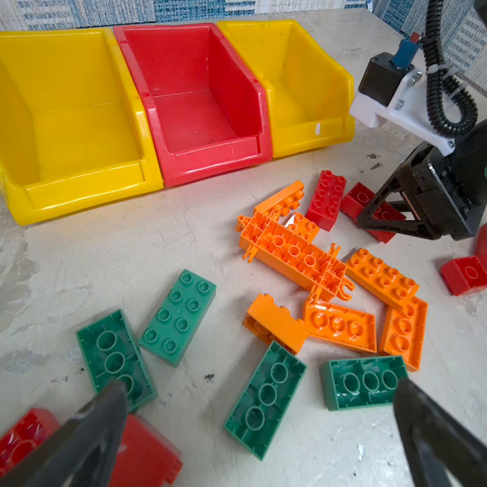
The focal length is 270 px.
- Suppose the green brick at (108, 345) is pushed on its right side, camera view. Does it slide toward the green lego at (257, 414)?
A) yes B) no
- B)
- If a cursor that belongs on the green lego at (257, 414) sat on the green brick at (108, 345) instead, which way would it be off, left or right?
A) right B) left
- B)
